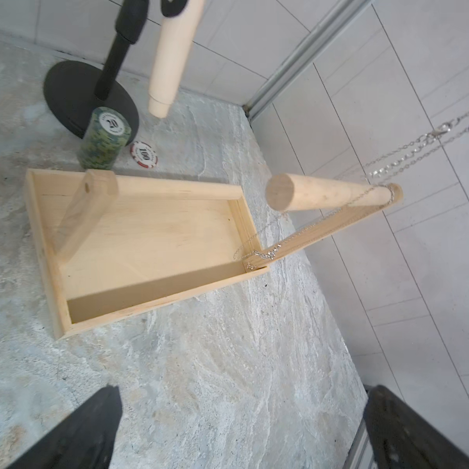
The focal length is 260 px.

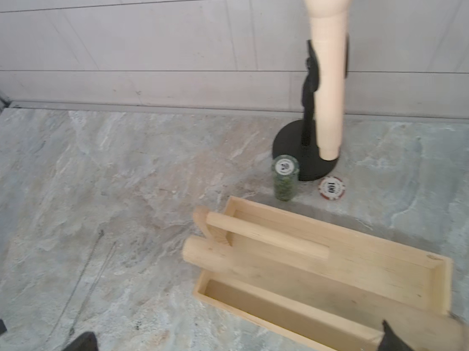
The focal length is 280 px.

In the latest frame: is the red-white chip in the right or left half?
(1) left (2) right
2

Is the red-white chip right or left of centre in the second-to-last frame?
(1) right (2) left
2

